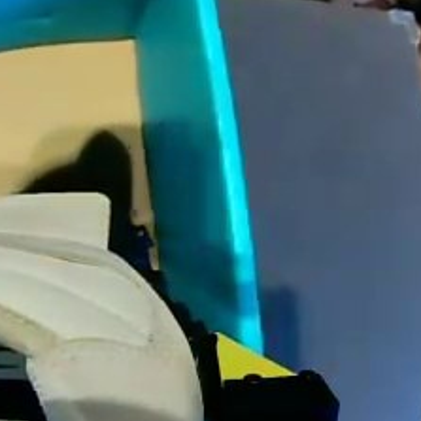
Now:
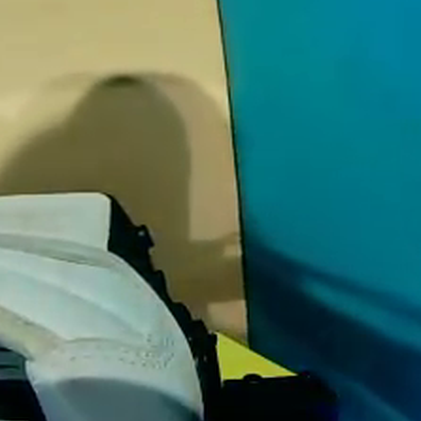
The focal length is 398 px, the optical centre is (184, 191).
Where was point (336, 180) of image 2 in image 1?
[193, 294]
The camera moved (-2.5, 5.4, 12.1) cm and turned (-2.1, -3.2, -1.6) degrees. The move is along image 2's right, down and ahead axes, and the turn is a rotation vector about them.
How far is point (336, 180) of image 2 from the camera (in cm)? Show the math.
Match in image 1: (193, 294)
Lens distortion: too large to triangulate
Depth ~ 10.2 cm
